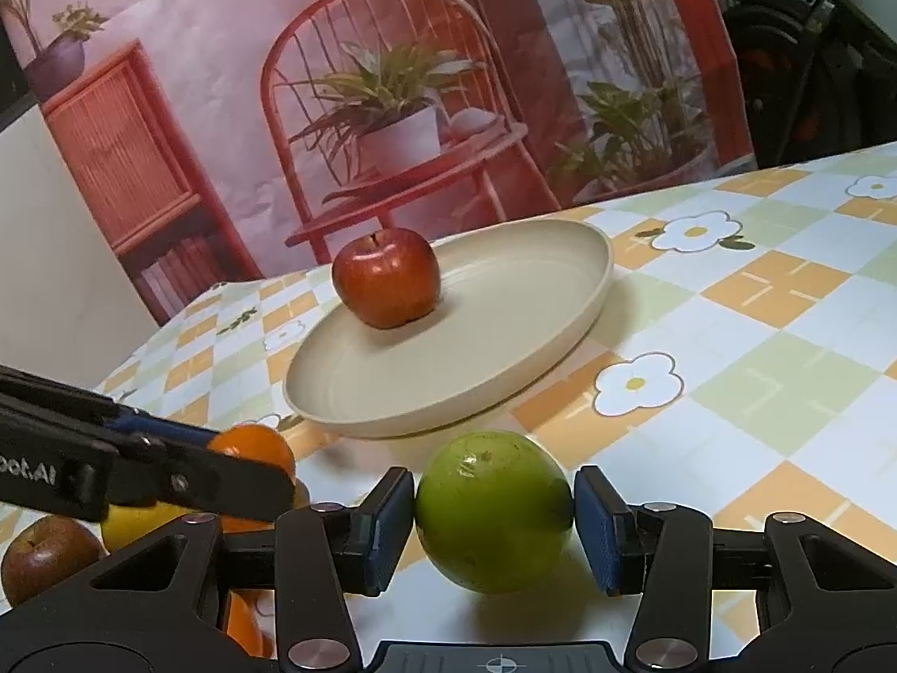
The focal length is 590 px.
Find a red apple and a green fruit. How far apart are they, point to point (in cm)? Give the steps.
Red apple: pixel (387, 276), depth ~ 34.3 cm
Green fruit: pixel (492, 498), depth ~ 13.2 cm
Difference in the image plane ~ 9.7 cm
Depth difference = 34.3 - 13.2 = 21.1 cm
Total distance = sqrt(difference in the image plane**2 + depth difference**2) = sqrt(9.7**2 + 21.1**2) = 23.2 cm
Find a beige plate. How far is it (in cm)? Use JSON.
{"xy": [523, 287], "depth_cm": 34.9}
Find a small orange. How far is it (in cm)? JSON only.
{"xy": [255, 440], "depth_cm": 20.5}
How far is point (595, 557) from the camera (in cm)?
11.4
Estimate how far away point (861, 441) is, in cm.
16.6
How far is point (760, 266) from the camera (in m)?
0.278
